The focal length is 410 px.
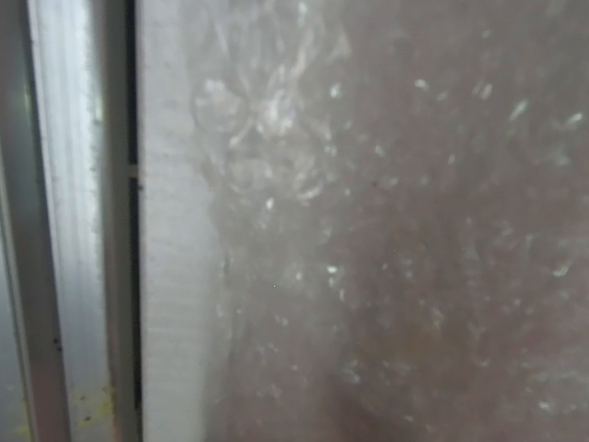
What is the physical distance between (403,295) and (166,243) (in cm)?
5.0

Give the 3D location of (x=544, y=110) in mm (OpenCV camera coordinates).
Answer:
(48, -19, 76)

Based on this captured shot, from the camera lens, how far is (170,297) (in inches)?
3.36

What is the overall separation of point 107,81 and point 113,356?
0.053 m

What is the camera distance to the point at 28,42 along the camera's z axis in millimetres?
74

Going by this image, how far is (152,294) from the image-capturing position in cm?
8.6

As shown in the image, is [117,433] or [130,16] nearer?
[130,16]

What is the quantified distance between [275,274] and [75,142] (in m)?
0.043

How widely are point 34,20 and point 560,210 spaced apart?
0.102 m

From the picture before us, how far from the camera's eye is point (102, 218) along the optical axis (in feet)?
0.267

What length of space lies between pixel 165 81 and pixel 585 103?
0.078 metres

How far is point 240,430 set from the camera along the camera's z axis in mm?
94

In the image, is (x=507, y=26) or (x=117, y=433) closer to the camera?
(x=507, y=26)

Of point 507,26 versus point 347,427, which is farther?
point 347,427

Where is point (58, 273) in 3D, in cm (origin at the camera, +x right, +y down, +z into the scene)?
(-4.8, 1.0, 8.5)

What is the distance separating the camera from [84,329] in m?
0.088

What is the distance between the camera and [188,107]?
2.95 inches

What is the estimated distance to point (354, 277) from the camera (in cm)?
8.3

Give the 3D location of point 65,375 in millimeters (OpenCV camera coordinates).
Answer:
(-51, 32, 91)

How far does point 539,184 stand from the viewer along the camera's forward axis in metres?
0.079
